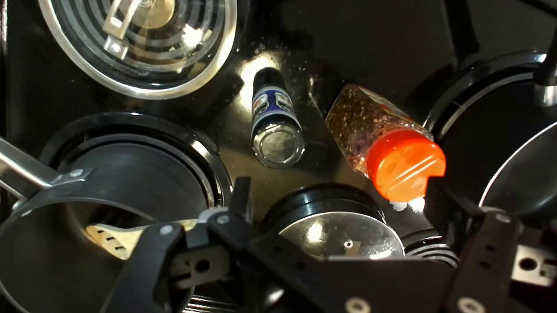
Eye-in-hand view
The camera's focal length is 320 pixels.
measured depth of point (117, 159) ... 31.7 centimetres
point (248, 190) depth (from camera) ... 14.1 centimetres
camera depth of point (82, 84) ... 33.3 centimetres
farther one between point (100, 264) and point (159, 65) ... Point (100, 264)
